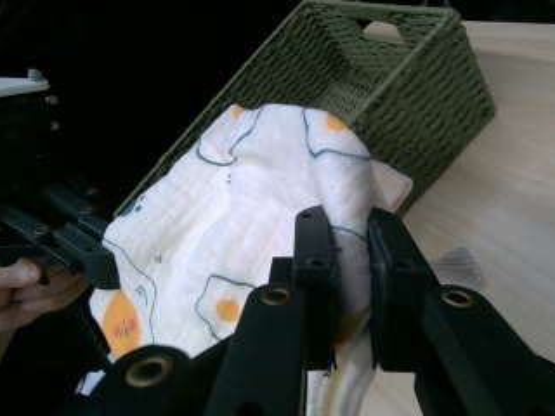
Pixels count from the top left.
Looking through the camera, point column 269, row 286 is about 7.6 cm away.
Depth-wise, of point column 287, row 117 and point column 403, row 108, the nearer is point column 287, row 117.
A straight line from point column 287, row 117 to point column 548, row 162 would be 25.0 cm long.
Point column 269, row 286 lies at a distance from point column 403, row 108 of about 26.9 cm.
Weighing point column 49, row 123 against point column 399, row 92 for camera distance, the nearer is point column 49, row 123.
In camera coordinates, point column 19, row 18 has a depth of 79.3 cm.
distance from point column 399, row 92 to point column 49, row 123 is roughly 24.8 cm
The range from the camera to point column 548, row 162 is 29.1 cm.
